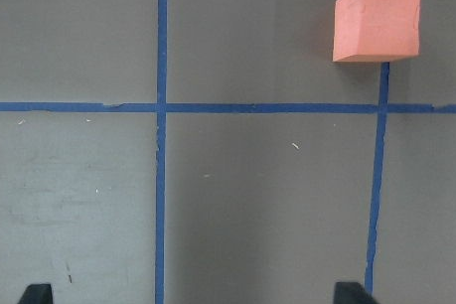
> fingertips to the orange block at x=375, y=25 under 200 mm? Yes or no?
No.
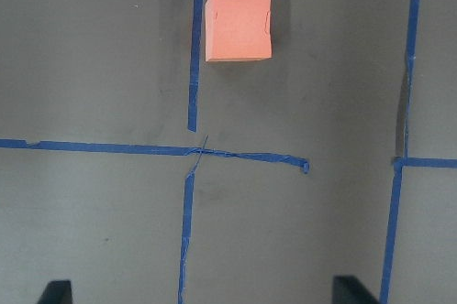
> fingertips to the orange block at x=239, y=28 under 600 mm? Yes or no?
Yes.
